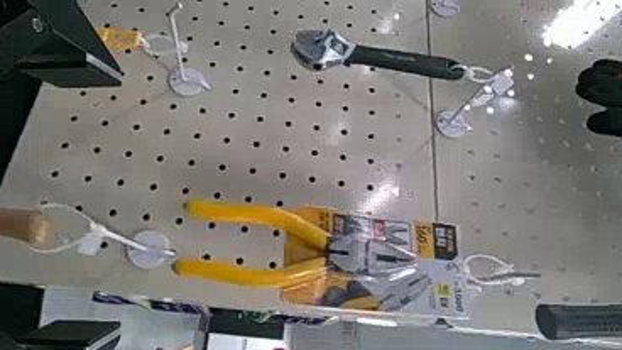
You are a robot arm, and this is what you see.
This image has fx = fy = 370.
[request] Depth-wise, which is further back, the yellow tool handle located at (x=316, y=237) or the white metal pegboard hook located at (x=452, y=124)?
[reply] The white metal pegboard hook
